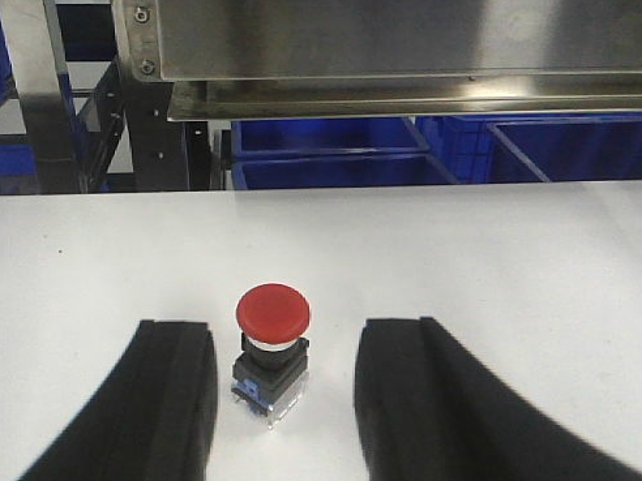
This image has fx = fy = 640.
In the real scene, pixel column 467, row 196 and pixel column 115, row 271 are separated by 29.1 cm, point to point.
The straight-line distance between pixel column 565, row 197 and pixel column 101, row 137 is 47.8 cm.
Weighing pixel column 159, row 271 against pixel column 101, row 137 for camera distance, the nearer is pixel column 159, row 271.
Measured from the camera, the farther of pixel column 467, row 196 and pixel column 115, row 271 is pixel column 467, row 196.
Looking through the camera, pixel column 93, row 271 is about 44.6 cm away.
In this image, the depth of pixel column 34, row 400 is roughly 36.7 cm.
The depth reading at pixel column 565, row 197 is 55.4 cm.
